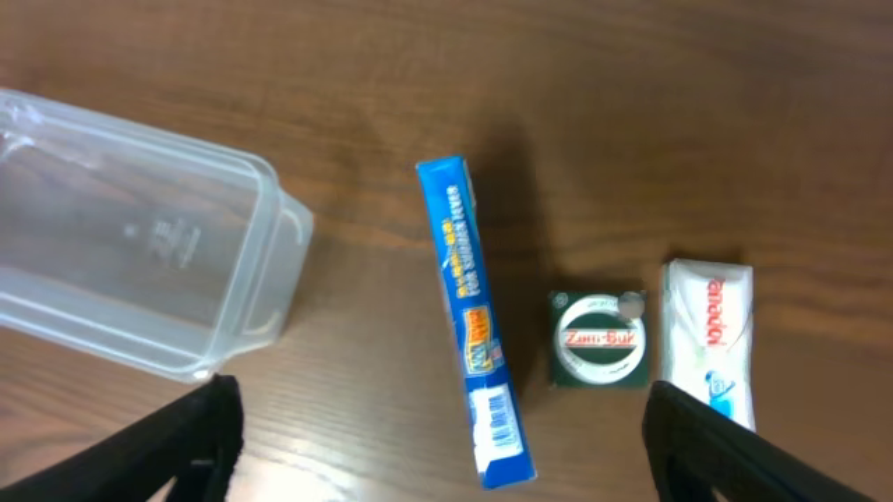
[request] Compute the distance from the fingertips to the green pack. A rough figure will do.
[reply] 9 inches
